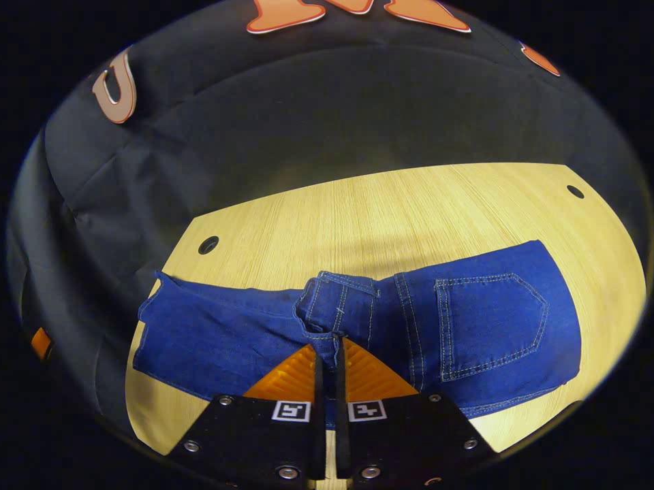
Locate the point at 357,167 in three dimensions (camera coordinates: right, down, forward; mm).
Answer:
(62, -179, 417)

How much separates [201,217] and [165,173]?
17.5 cm

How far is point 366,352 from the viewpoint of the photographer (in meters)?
0.119

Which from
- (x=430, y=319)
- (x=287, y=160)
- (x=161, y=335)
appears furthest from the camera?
(x=287, y=160)

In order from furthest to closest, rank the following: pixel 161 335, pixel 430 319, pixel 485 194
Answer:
pixel 485 194
pixel 161 335
pixel 430 319

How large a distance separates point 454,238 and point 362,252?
13.3 centimetres

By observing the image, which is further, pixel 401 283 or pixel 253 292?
pixel 253 292

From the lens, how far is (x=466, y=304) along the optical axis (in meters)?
0.163

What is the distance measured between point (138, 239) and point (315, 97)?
2.038 feet

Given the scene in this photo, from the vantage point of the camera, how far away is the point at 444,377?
0.122 meters

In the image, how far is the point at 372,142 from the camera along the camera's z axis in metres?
0.362

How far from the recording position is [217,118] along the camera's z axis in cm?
29.9

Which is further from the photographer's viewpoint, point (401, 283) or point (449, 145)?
point (449, 145)

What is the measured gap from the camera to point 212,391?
0.159 metres

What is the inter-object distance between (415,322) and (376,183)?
32.1 cm

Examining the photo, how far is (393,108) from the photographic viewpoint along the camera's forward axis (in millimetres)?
294

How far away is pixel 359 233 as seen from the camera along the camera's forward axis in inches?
12.77

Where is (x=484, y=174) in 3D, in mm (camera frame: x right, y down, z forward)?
(326, -169, 344)

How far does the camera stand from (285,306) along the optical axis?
0.235 m

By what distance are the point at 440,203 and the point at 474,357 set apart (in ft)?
0.916

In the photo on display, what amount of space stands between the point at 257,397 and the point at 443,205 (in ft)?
1.198

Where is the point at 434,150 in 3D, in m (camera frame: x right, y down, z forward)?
(0.216, -0.219, 0.363)

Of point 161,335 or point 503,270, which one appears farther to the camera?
point 161,335
